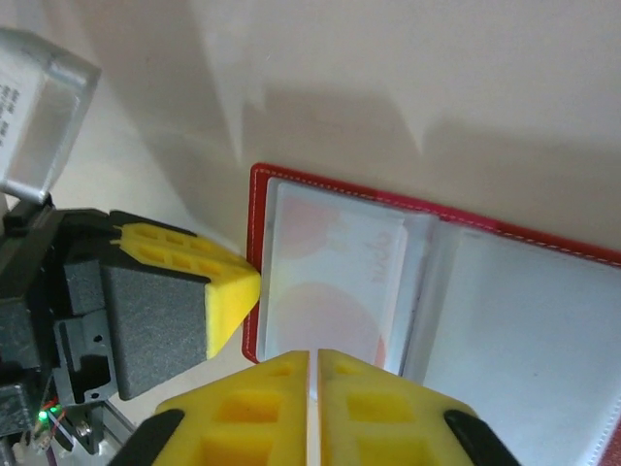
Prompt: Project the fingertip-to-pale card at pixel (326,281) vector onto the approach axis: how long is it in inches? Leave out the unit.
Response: 2.2

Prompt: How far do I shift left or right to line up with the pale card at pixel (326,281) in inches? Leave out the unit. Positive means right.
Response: 0.2

